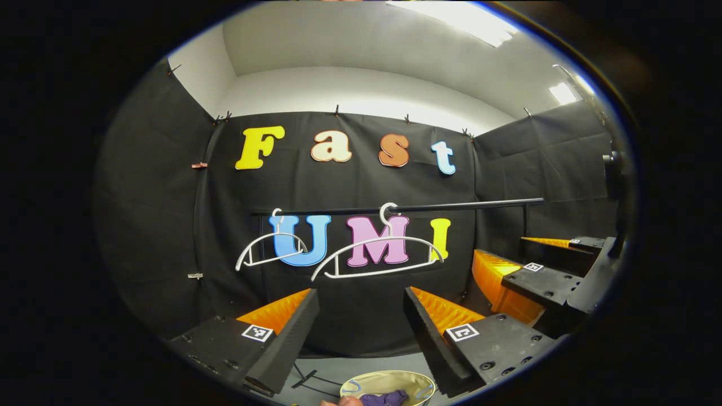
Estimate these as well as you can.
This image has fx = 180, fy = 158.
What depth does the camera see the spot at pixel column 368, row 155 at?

~103.7 centimeters

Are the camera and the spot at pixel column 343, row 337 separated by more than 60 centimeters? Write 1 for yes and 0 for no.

1

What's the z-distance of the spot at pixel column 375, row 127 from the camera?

~108.4 centimeters

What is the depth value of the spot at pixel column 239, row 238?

~82.6 centimeters

